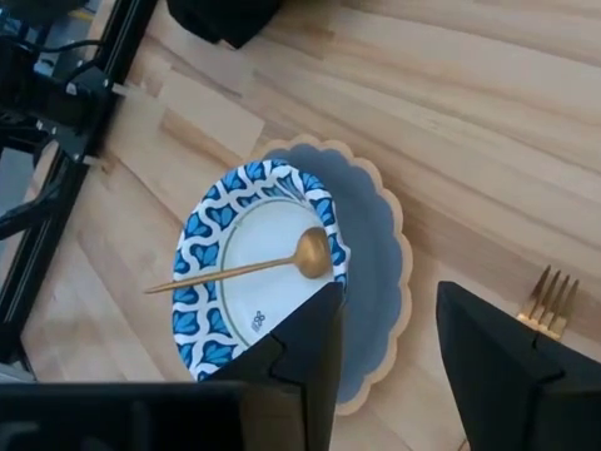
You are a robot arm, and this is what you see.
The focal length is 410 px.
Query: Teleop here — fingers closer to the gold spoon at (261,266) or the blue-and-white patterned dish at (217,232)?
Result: The gold spoon.
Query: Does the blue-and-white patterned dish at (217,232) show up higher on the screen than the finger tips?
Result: Yes.
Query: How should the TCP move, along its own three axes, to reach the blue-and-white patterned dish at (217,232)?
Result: Left 13.3 cm, then down 7.1 cm, then forward 23.7 cm.
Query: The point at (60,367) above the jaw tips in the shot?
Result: No.
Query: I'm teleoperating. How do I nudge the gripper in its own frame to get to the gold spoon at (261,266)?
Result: Left 8.9 cm, then down 8.9 cm, then forward 20.9 cm.
